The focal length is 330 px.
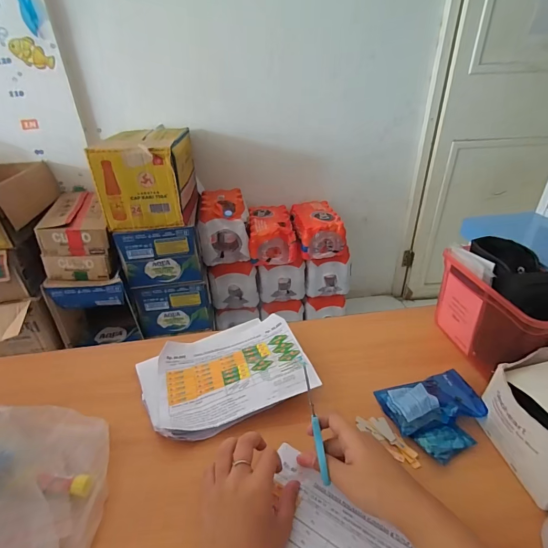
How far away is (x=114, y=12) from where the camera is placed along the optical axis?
3.978 ft

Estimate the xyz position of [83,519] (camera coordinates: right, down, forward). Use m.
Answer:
(-0.194, 0.250, 0.339)

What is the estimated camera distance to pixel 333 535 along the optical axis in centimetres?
33.5

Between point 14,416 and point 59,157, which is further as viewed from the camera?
point 59,157

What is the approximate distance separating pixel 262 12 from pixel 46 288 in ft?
4.568

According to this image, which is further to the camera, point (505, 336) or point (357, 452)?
point (505, 336)

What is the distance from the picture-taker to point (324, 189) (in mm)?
1720

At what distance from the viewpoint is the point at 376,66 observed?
4.889ft

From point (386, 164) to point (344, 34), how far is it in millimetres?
586

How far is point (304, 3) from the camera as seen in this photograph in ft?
4.645

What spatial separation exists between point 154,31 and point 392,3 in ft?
3.182

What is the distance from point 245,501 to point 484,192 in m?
1.688

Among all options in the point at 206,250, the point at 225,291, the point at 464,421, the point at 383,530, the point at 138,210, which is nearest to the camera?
the point at 383,530

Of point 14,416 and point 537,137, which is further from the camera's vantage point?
point 537,137

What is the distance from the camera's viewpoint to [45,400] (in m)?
0.576

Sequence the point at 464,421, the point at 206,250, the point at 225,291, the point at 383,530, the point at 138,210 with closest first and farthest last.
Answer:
1. the point at 383,530
2. the point at 464,421
3. the point at 138,210
4. the point at 206,250
5. the point at 225,291

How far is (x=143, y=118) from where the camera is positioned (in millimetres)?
1409

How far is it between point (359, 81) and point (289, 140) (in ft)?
1.329

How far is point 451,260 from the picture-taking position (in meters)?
0.530

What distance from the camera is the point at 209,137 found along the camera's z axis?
5.137 feet

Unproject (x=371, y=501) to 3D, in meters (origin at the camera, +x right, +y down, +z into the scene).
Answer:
(0.092, 0.214, 0.314)

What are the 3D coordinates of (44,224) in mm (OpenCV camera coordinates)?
(-738, -158, 1077)

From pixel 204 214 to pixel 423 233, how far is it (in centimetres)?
109.6
